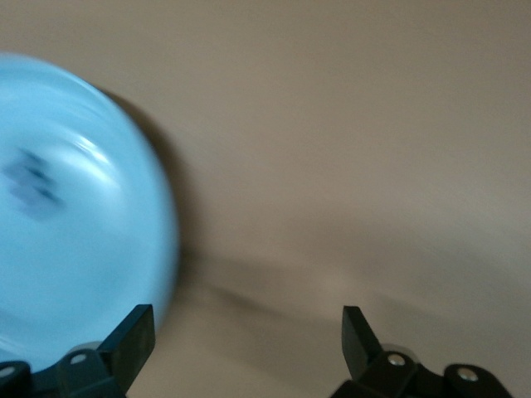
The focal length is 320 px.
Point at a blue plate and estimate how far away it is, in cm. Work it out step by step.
Pixel: (84, 265)
Endpoints: (89, 84), (89, 342)
Size in pixels = 342 - 84 = 258 px
Physical size: about 15.4 cm
Depth = focal length * physical size / size in pixels = 320 * 15.4 / 258 = 19.1 cm
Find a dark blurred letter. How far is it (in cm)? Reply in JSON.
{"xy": [29, 186], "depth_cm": 20.2}
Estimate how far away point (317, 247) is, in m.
0.195
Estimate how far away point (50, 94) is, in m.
0.192
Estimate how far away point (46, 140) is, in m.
0.201
